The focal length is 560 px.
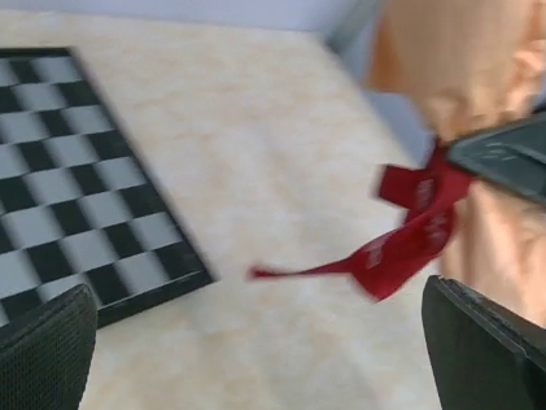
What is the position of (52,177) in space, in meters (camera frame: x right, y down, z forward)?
(-0.201, -0.025, 0.509)

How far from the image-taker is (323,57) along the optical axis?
3.206 feet

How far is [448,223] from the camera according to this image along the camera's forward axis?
0.34 metres

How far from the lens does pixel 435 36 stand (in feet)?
1.01

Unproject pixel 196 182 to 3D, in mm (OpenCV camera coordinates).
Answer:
(-86, -25, 632)

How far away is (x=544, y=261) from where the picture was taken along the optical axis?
1.150ft

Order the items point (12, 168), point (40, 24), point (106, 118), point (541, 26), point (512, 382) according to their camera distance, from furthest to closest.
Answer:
point (40, 24)
point (106, 118)
point (12, 168)
point (541, 26)
point (512, 382)

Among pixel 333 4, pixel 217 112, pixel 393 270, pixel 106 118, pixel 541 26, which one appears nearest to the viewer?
pixel 541 26

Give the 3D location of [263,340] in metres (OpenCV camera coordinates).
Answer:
(-0.009, 0.134, 0.549)

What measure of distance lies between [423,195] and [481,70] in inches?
3.13

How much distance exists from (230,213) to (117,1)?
0.32 m

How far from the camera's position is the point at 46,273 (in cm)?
45.0

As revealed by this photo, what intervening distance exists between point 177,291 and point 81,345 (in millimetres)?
378

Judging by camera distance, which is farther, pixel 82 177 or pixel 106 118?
pixel 106 118

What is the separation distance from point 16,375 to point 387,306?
612 mm

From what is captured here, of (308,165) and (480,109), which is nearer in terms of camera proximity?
(480,109)

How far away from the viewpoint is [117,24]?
0.73m

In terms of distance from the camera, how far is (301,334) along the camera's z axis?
0.58 metres

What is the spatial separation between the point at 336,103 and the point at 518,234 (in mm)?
593

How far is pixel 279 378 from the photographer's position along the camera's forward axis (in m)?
0.53

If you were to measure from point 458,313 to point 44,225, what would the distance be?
1.388ft

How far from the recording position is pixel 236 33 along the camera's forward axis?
877mm

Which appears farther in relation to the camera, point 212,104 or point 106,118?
point 212,104
